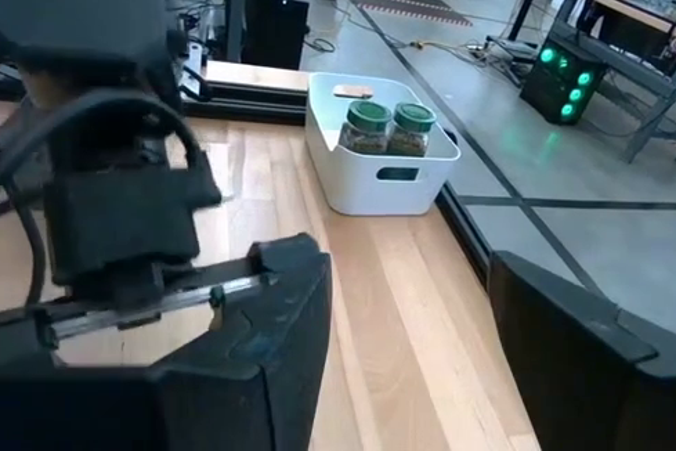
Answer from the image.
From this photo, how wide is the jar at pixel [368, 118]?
Approx. 4.4 centimeters.
